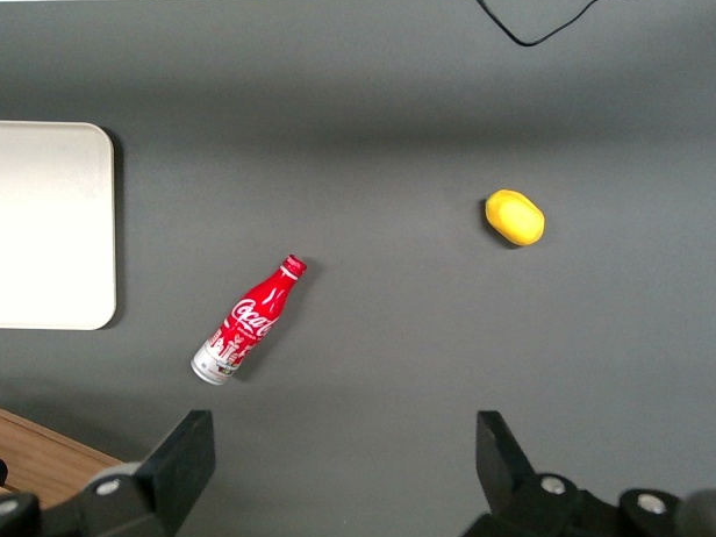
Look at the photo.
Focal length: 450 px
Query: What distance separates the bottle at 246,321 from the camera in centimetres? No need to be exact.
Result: That's 56 cm.
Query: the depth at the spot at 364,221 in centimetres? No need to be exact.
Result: Looks like 60 cm.
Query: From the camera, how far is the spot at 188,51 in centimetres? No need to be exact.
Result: 58 cm from the camera.
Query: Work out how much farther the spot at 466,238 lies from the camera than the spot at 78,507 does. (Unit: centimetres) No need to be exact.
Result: by 51 cm
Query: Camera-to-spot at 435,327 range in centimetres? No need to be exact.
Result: Approximately 61 cm.
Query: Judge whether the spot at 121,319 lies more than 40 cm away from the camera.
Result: yes
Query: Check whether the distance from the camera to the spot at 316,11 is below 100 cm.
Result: yes
